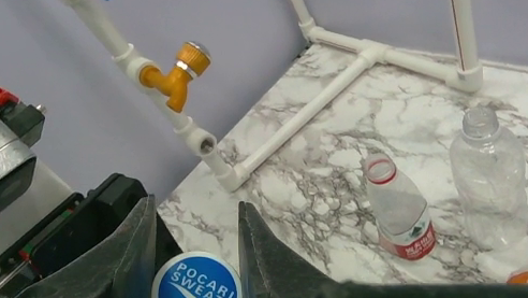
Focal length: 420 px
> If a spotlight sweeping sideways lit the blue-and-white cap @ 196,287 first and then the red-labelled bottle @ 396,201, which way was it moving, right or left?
Right.
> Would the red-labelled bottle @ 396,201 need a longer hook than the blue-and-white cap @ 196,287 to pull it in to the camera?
Yes.
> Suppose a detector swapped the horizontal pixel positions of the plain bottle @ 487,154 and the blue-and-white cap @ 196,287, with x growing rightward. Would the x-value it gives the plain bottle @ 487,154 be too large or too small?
Too small.
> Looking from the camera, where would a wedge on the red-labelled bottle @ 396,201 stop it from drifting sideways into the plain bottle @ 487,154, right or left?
Right.
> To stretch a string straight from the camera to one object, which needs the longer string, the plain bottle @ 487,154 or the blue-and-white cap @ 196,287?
The plain bottle.
